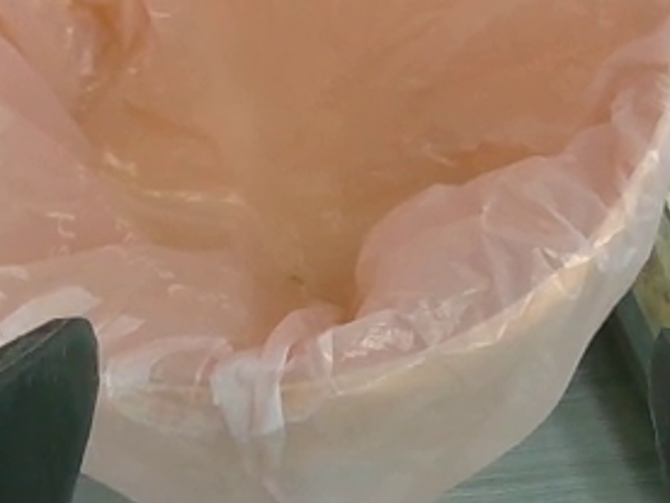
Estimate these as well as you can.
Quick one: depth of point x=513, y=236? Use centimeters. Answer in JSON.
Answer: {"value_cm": 21.8}
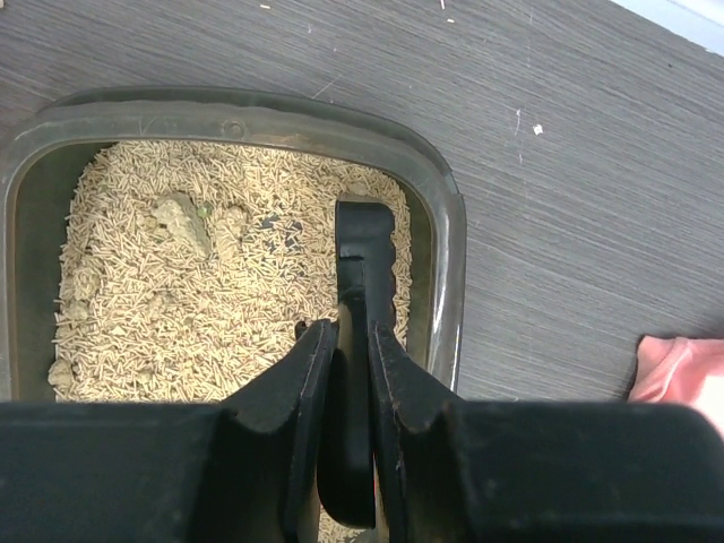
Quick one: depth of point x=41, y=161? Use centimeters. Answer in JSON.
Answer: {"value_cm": 20.0}
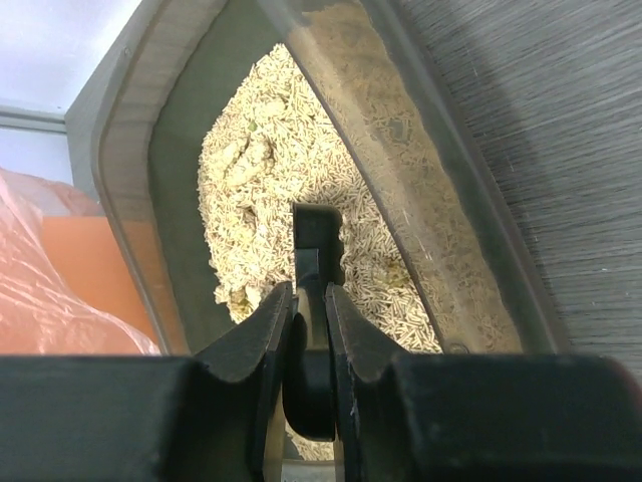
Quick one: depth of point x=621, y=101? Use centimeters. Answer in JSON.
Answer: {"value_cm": 16.6}
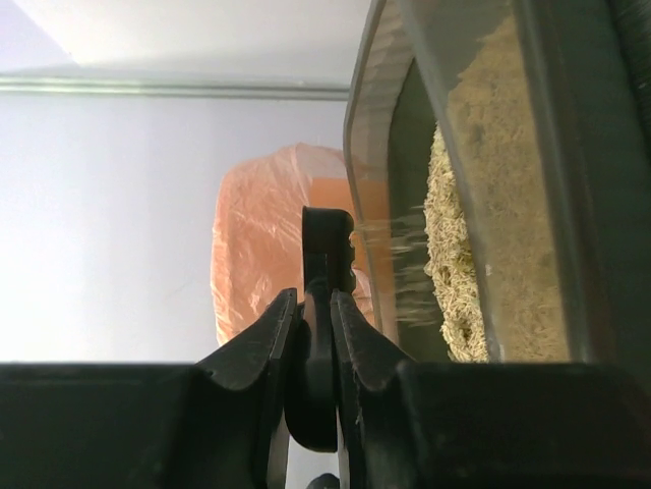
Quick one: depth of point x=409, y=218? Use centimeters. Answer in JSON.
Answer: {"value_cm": 41.0}
